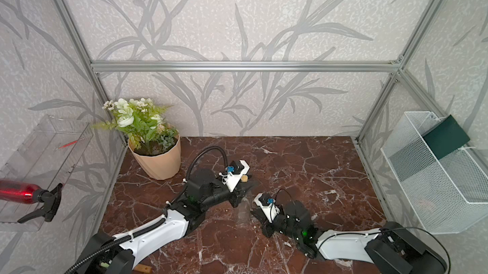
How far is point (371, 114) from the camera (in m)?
1.141
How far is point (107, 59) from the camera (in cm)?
95.3
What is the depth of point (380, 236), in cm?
51.3
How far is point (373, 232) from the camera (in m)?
0.521
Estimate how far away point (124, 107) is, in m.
0.870
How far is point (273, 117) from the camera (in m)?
1.189
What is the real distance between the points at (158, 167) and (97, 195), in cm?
31.6
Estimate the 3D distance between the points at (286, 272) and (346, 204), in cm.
38.0
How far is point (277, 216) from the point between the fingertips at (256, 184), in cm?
12.2
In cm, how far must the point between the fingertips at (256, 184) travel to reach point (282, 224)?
14.3
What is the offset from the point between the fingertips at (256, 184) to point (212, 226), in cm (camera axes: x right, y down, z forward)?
-15.0, 17.5, 16.3
